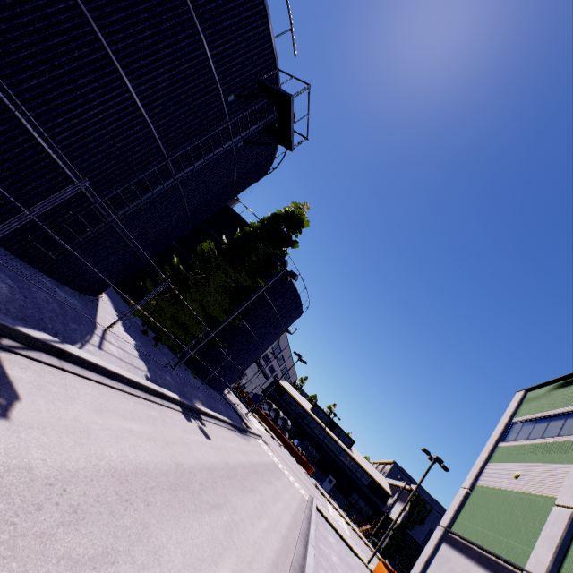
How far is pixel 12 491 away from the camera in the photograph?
336 cm

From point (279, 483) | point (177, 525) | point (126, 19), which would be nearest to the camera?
point (177, 525)

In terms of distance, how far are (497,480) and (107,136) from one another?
23.2m

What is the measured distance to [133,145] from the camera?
9977mm

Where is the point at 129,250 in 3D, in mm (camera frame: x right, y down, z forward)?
(-7130, -1645, 13000)

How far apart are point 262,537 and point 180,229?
13.5 m

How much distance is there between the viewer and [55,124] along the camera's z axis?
8328 millimetres

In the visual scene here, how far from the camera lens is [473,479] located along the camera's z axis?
1662 cm

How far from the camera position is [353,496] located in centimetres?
5172

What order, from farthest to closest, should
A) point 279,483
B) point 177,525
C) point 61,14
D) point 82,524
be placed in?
point 279,483 > point 61,14 > point 177,525 > point 82,524

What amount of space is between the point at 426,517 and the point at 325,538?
113ft

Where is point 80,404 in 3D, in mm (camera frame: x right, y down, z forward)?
(-4356, 2485, 6047)

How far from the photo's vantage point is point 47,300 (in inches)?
345

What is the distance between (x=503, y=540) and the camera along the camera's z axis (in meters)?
11.7

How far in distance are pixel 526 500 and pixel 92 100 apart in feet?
71.9

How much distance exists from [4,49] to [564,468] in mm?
22945

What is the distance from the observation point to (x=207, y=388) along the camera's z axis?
24.4 metres

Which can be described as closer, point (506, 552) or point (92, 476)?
point (92, 476)

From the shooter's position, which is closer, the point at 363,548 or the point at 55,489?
the point at 55,489

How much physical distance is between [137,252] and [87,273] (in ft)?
7.66

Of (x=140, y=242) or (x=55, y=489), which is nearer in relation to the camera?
(x=55, y=489)

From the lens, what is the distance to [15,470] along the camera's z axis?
361cm

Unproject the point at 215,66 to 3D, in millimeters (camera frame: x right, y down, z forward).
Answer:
(-2614, -8073, 10523)
